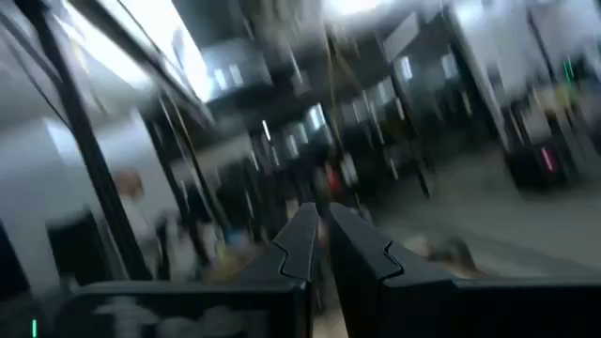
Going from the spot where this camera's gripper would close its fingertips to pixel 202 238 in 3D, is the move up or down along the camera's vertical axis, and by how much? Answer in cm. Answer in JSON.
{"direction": "down", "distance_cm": 61.2}

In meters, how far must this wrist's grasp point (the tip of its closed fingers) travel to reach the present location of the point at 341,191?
3.67

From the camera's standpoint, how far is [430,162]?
3829mm

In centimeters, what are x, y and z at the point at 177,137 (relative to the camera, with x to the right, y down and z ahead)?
(-129.3, -33.3, 322.9)

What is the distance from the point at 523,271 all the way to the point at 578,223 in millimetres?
663

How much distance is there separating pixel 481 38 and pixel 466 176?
1.54 meters

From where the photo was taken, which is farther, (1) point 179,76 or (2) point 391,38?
(2) point 391,38

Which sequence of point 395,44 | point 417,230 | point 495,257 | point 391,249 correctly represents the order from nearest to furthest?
point 391,249, point 495,257, point 417,230, point 395,44

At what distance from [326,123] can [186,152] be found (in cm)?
165.1

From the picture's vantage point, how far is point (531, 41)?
2992 mm

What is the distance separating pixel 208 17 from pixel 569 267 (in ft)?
12.03

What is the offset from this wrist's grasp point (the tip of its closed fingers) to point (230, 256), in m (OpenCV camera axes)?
(-0.596, 0.732, 2.498)

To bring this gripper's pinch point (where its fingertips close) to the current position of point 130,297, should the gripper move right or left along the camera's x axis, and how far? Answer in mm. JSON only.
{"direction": "left", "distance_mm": 29}

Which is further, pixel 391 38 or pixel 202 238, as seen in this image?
pixel 391 38

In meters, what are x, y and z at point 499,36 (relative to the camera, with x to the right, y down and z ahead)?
(2.086, -1.384, 3.147)

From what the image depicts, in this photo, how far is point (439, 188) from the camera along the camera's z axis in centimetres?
379.8

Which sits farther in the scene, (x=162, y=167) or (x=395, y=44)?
(x=395, y=44)

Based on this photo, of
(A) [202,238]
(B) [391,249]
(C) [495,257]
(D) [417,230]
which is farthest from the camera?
(D) [417,230]

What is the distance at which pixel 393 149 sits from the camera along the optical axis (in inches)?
150.67

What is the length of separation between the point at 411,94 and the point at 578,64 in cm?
153.6

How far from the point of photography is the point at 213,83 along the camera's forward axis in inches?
138.38

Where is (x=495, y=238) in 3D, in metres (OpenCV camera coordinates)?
(1.590, 0.559, 2.449)

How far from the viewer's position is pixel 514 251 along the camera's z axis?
7.203 ft

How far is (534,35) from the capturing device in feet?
9.76

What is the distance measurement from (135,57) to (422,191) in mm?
3473

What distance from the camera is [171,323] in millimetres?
34

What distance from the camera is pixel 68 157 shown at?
8.658 ft
